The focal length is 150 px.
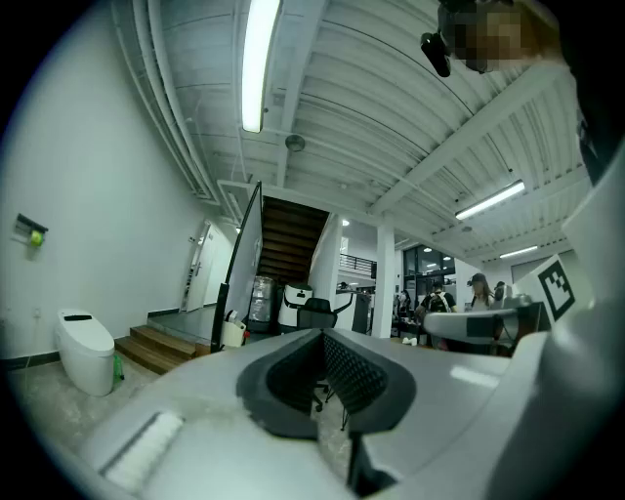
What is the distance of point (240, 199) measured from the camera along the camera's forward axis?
107.52 inches

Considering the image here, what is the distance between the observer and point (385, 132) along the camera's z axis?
126.0 cm

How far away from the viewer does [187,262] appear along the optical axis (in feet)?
8.10

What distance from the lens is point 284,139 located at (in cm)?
138.1

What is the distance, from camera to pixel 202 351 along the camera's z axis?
1.34m

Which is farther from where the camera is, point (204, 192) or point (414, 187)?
point (204, 192)

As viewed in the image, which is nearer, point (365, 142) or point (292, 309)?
point (365, 142)

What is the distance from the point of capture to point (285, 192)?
2.19 meters

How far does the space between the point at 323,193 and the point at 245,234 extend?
189.5 cm

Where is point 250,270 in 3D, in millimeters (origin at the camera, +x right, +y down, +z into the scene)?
(-543, 152, 1177)

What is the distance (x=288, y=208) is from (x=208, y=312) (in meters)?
3.12

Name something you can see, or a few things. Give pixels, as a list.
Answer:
- whiteboard (241, 258)

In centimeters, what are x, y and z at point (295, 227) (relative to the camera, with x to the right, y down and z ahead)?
(-41.7, -52.9, 307.1)

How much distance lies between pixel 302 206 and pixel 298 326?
2.03m

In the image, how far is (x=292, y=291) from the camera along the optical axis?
2.69 meters

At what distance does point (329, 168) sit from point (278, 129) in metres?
0.85

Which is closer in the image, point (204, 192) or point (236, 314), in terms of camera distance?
point (236, 314)

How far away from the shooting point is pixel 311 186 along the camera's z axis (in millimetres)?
2295
